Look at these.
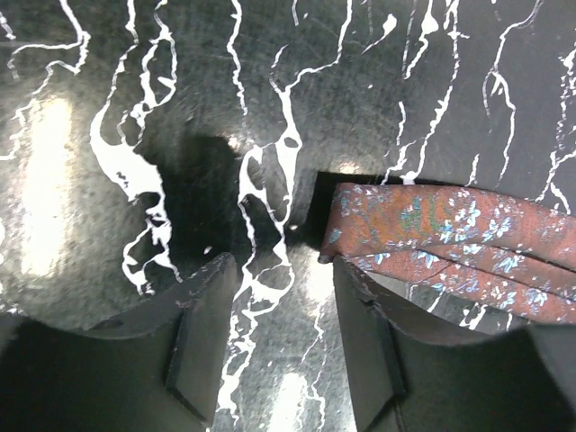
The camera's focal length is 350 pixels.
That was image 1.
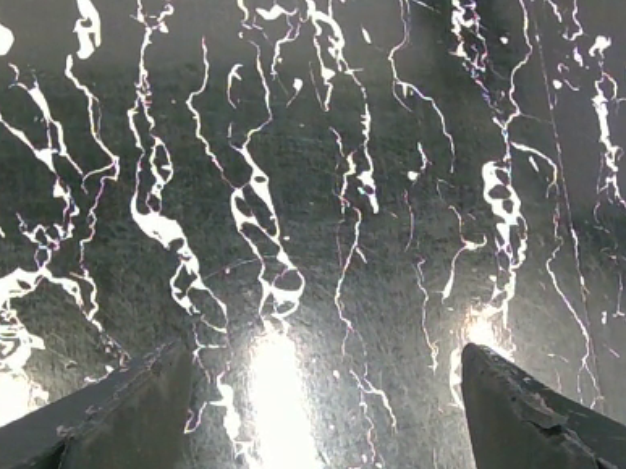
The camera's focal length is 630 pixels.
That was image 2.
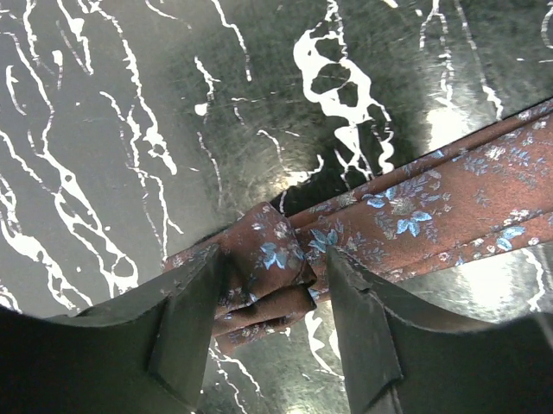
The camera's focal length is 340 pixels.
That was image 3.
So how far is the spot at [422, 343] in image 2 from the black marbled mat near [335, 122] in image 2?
14.6 centimetres.
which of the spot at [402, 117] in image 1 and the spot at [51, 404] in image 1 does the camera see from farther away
The spot at [402, 117] in image 1.
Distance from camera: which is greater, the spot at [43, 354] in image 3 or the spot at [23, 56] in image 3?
The spot at [23, 56] in image 3.
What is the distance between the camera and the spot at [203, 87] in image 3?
15.8 centimetres.
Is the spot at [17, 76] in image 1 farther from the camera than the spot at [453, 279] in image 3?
No.
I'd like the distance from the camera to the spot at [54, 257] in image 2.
33.6 centimetres.
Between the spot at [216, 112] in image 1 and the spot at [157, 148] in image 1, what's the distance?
2.6 centimetres.
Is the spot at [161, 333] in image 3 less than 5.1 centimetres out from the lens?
No.
